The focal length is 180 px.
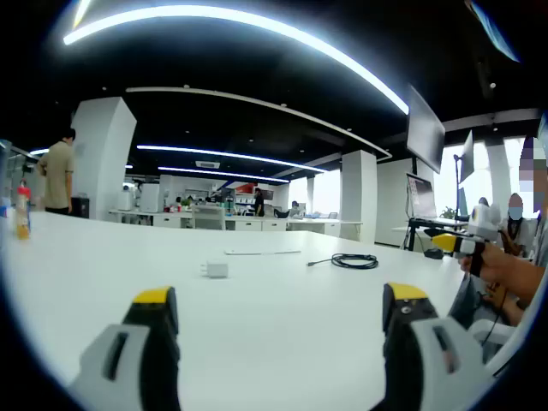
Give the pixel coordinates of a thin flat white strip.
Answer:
(262, 252)

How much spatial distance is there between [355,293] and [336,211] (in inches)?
227.96

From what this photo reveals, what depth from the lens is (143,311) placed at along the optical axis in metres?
0.062

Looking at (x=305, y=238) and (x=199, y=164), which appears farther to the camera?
(x=199, y=164)

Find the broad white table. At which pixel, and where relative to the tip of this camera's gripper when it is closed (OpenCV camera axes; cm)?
(282, 342), offset (0.9, 11.4, 4.7)

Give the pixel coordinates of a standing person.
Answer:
(58, 172)

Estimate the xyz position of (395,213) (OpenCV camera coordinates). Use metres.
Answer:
(3.429, 0.248, 4.472)

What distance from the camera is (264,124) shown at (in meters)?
3.647

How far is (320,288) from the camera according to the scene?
342mm

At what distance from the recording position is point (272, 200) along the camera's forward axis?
6.343 metres

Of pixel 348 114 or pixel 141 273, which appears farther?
pixel 348 114

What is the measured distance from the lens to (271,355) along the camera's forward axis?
0.144m

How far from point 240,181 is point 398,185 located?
5138mm

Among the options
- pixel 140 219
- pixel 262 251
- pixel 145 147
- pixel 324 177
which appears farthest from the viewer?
pixel 324 177

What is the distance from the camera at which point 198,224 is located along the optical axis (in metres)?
2.142

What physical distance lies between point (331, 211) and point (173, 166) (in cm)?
573.6

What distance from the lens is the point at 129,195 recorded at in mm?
1939

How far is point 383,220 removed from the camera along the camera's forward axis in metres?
4.846

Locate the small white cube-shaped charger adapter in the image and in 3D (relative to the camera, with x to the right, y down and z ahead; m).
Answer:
[216,269], at (-0.138, 0.143, 0.369)

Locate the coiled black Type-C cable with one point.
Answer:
[353, 260]

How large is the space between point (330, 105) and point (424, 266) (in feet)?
10.436

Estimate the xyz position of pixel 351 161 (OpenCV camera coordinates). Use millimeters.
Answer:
(2009, -1192, 4538)
